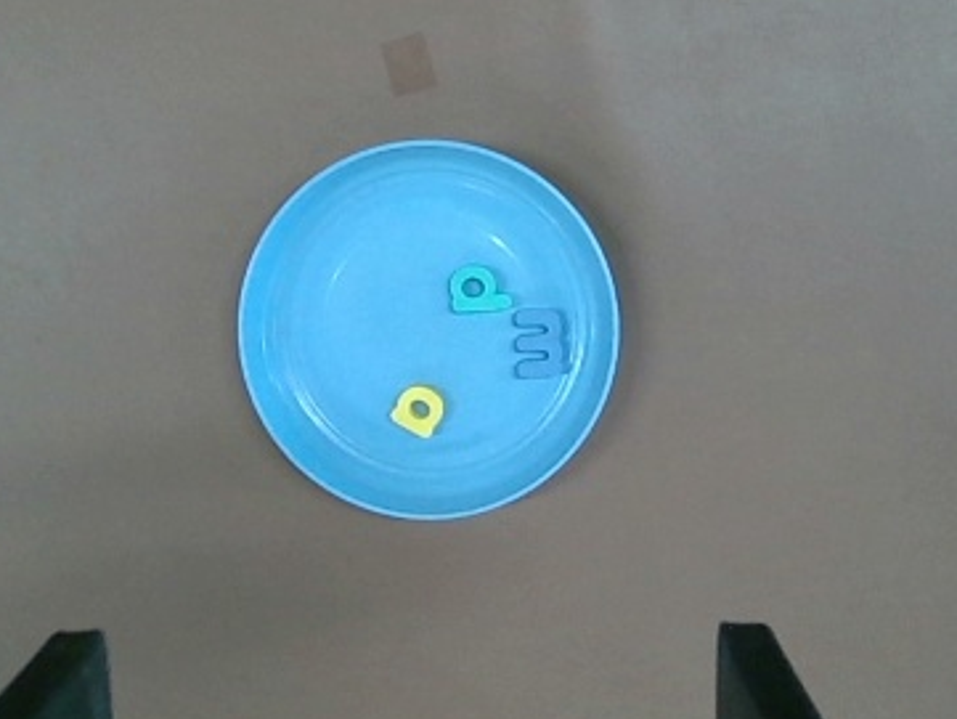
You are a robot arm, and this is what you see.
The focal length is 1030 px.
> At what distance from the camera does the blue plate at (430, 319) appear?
Around 55.1 cm.
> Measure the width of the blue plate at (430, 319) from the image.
19.8 cm or so.
